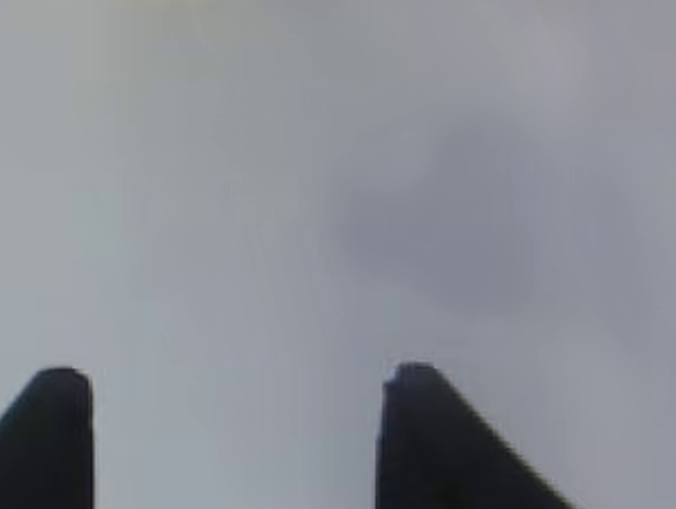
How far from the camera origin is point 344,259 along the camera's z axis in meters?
0.368

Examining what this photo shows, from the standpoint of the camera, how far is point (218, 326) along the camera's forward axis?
0.352m

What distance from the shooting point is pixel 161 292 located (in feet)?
1.143

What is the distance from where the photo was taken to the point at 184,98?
362mm

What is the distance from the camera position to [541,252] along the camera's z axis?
15.28 inches

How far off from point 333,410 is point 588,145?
0.434ft

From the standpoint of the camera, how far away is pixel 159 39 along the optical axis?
0.364m

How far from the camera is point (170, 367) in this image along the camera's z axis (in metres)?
0.345

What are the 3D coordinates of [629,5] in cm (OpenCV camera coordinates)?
(10.6, -9.2, 41.7)

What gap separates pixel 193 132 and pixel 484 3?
0.389 feet

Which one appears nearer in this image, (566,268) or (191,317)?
(191,317)

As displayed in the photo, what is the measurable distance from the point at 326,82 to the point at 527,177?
77 millimetres

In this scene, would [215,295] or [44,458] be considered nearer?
[44,458]

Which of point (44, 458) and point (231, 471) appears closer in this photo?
point (44, 458)

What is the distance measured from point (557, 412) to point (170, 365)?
12.8 centimetres

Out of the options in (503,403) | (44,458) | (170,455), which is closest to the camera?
(44,458)

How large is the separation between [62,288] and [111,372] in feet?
0.098

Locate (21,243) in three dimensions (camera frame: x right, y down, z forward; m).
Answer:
(-0.098, -0.003, 0.339)

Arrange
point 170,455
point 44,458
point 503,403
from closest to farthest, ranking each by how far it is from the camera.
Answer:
point 44,458 < point 170,455 < point 503,403

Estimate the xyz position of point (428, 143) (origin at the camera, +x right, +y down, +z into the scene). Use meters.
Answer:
(0.031, -0.038, 0.384)

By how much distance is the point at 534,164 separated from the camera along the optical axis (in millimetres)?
393

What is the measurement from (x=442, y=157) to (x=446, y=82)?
2.7 centimetres

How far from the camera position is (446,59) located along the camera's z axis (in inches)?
15.43
